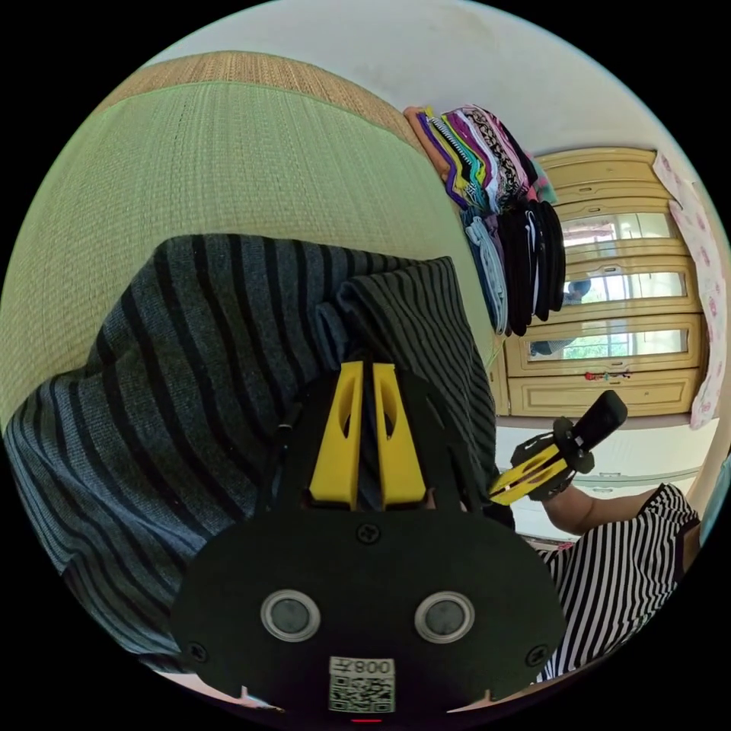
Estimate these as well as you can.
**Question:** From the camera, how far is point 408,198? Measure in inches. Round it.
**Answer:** Approximately 15 in.

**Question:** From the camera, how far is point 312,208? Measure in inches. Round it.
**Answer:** Approximately 9 in.

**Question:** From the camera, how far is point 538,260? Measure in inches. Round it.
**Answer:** Approximately 21 in.

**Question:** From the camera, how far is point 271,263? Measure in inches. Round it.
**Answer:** Approximately 6 in.

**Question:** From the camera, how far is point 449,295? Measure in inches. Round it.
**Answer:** Approximately 13 in.

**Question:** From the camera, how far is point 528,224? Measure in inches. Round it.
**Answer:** Approximately 19 in.

